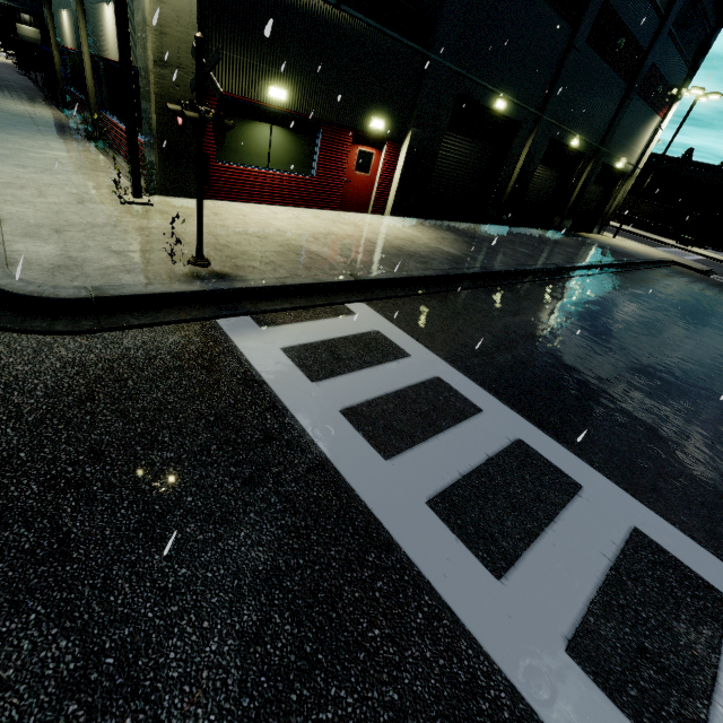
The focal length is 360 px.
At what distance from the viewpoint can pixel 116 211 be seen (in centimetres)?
724

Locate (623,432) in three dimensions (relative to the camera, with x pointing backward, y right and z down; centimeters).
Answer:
(-531, 384, 104)

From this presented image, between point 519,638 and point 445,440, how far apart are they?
1.96m

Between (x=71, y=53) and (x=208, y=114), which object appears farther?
(x=71, y=53)

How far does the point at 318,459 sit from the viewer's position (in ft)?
11.6

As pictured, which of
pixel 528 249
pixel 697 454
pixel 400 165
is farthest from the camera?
pixel 528 249

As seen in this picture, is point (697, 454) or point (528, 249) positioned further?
point (528, 249)

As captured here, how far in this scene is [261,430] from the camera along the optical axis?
3.68m

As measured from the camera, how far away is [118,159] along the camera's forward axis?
37.9ft

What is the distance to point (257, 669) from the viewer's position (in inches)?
83.9

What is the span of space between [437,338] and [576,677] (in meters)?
4.76

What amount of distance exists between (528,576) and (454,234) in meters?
13.1

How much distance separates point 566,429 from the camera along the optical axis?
501cm

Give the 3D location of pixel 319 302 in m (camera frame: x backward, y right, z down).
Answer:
(-6.41, -0.75, -1.05)

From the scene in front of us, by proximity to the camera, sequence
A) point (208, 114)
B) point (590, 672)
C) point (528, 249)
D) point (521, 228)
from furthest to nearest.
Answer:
point (521, 228) → point (528, 249) → point (208, 114) → point (590, 672)

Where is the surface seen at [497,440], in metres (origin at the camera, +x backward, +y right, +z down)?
(-4.46, 1.68, 0.97)

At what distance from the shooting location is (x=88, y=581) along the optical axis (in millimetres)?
2293

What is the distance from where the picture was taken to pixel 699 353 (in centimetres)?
951

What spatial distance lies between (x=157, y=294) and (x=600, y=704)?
5.97 meters

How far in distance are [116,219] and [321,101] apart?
22.2 ft

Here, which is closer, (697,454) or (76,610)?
(76,610)

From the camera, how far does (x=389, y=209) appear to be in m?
13.8

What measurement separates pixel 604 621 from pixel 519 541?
78cm
